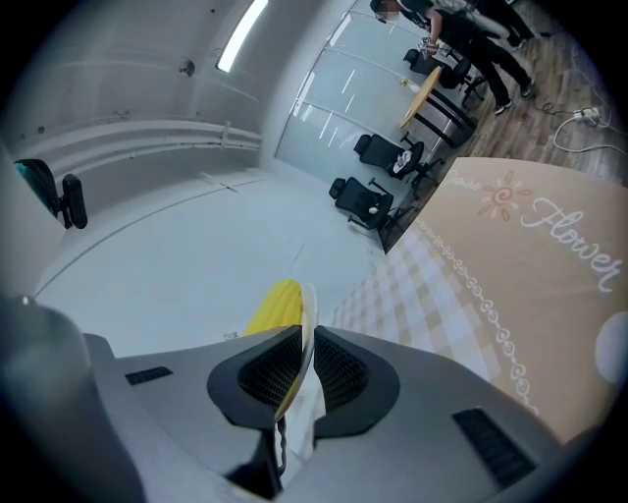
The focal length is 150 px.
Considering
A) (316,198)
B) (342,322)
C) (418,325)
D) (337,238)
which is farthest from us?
(316,198)

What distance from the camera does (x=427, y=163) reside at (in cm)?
139.0

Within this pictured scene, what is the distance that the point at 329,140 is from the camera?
173.8 centimetres

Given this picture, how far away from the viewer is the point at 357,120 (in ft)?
4.873

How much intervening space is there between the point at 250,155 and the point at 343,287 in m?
2.460

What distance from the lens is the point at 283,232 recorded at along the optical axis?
117.5 cm

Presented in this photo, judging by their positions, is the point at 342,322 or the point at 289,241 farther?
the point at 289,241

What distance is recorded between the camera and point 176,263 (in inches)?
23.70

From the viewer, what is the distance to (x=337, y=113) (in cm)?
150.5

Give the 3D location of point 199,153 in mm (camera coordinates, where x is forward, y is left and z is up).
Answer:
(1524, 1553, 1335)

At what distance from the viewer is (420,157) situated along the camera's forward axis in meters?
1.223

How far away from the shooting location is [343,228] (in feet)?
5.555

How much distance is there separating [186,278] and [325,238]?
1097mm

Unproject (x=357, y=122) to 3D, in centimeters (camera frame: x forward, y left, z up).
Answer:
(150.1, -58.0, 164.5)

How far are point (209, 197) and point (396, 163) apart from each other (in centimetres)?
201.3

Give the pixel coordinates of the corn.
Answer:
[273, 307]

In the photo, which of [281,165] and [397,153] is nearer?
[397,153]

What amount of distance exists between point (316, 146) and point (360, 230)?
1.321 m
